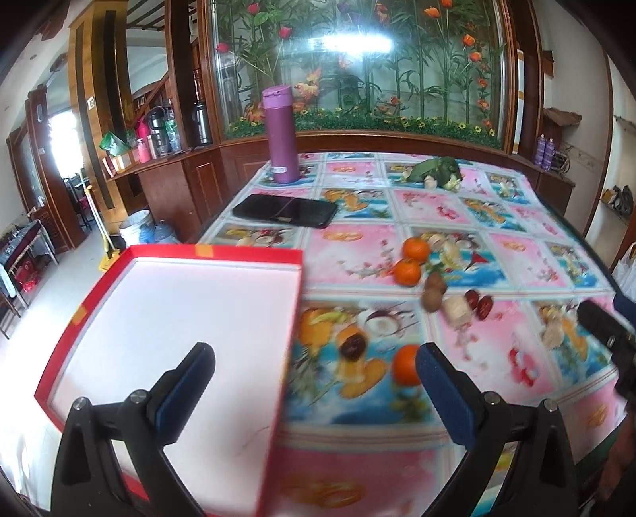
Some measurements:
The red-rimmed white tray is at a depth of 241 mm.
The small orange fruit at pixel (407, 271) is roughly 31 mm across.
